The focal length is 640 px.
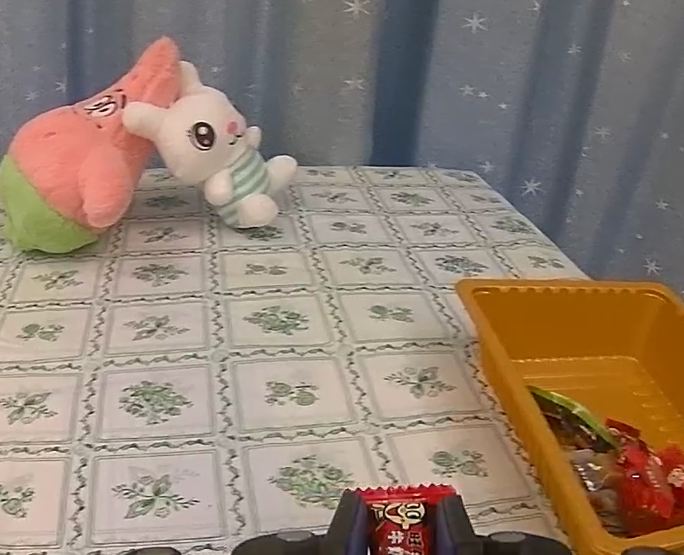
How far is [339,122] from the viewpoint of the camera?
0.838 meters

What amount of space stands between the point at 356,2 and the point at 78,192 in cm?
42.5

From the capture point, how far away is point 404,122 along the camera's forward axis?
3.036ft

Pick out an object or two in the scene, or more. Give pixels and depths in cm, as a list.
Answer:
- red wrapped candy (398, 548): 12.5 cm
- green floral checked cloth (81, 369): 45.1 cm
- white bunny plush (218, 147): 61.4 cm

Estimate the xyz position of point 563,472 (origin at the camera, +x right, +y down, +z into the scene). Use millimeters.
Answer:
(120, 105, 322)

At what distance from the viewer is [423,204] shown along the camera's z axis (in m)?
0.770

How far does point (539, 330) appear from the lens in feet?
1.663

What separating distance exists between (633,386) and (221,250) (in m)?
0.405

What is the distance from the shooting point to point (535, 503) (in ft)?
1.241

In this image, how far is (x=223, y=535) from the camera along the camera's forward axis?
34.1 cm

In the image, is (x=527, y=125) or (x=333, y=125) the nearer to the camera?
(x=333, y=125)

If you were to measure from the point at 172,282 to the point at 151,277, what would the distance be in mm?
22

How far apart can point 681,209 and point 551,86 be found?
0.286 meters

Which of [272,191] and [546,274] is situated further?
[272,191]

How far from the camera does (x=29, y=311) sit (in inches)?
19.88

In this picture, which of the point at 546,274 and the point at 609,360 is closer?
the point at 609,360

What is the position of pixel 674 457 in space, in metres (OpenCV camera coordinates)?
(0.231, 0.122, 0.389)

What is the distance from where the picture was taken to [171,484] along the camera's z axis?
36.9 cm
